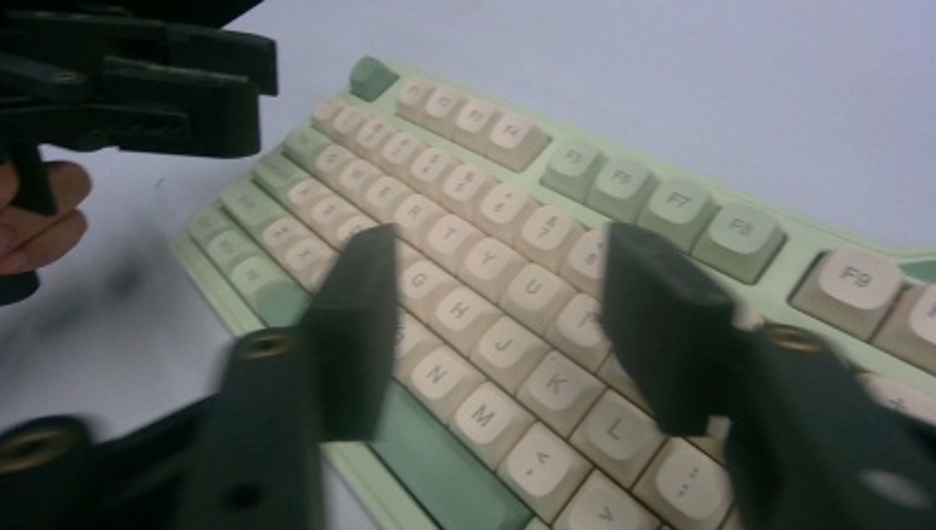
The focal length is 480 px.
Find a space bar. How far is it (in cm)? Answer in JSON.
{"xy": [469, 502], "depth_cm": 11.8}
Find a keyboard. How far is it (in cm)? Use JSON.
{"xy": [522, 444], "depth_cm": 12.0}
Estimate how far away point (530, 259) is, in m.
0.154
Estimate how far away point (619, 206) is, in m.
0.150
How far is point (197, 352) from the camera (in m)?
0.202
